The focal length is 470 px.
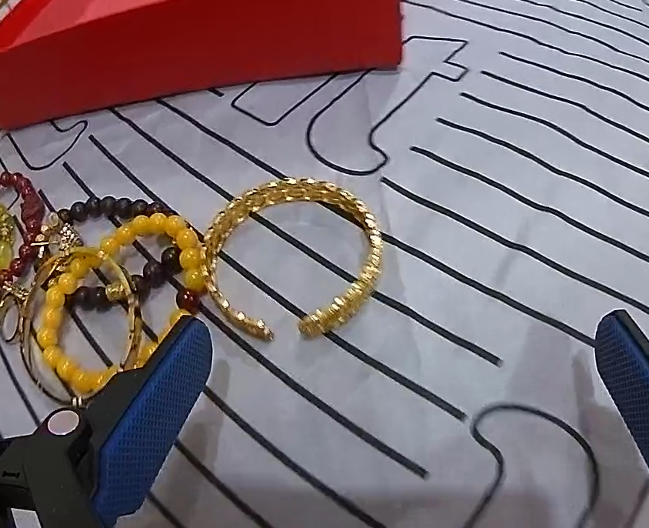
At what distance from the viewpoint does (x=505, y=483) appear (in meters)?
0.11

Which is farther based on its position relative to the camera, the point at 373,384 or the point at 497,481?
the point at 373,384

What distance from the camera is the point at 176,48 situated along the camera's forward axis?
0.18 metres

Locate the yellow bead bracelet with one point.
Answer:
(125, 287)

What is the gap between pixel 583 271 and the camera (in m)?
0.13

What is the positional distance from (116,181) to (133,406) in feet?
0.43

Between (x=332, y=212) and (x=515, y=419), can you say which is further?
(x=332, y=212)

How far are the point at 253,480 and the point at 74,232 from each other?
0.11 m

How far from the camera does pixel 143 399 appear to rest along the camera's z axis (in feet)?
0.28

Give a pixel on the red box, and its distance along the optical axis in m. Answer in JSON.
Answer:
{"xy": [217, 25], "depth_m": 0.173}

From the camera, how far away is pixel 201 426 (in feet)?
0.42

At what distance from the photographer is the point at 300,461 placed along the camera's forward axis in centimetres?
12.0

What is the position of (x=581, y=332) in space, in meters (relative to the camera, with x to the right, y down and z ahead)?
(0.072, 0.022, 0.121)

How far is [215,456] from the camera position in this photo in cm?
12.4

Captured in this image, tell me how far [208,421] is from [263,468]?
0.02 m

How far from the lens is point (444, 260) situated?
14.2 centimetres

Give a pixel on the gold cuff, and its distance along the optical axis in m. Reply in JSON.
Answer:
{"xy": [298, 260], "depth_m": 0.152}

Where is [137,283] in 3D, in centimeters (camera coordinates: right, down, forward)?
(-6.4, 0.8, 15.5)

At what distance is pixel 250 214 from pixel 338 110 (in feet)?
0.19

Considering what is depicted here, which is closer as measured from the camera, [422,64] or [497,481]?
[497,481]
